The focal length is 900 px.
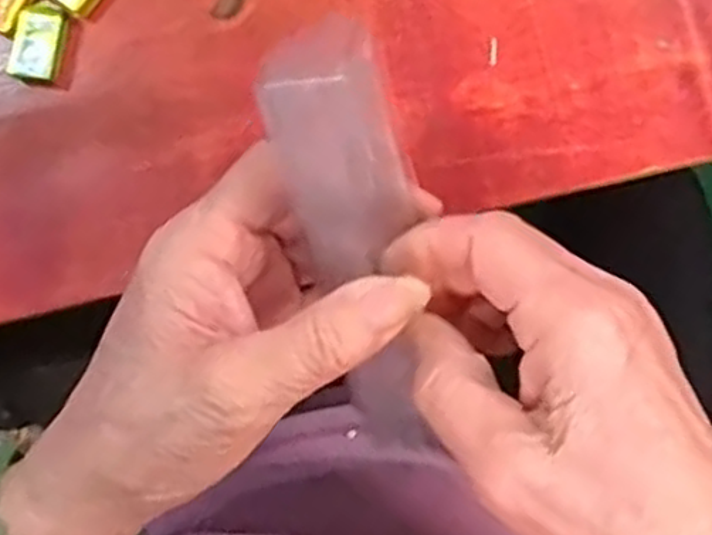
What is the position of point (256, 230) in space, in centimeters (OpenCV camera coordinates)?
(-3.0, -1.2, 28.2)

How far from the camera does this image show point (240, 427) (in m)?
0.256

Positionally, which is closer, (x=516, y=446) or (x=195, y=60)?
(x=516, y=446)

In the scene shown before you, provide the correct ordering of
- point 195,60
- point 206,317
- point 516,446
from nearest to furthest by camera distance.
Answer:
point 516,446, point 206,317, point 195,60

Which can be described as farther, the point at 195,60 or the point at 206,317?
the point at 195,60

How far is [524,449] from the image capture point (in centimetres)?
23.8

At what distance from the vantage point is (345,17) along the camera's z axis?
0.338m

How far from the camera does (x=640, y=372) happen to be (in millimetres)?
236

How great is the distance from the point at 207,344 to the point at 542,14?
17.6cm

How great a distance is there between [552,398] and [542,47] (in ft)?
0.493

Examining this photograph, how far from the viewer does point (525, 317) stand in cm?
24.6

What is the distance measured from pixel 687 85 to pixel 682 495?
0.161 metres

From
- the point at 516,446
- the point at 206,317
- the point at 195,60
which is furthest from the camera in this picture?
the point at 195,60

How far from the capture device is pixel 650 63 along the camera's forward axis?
325 millimetres

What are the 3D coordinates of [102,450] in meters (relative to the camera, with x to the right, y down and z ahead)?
(-0.068, 0.048, 0.264)

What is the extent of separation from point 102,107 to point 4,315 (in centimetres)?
8.4

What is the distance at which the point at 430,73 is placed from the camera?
333 mm

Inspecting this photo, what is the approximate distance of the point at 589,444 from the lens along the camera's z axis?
9.20 inches

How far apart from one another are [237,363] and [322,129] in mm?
69

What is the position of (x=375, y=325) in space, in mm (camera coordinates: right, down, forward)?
(6, 16, 261)

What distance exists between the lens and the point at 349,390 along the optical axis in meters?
0.454
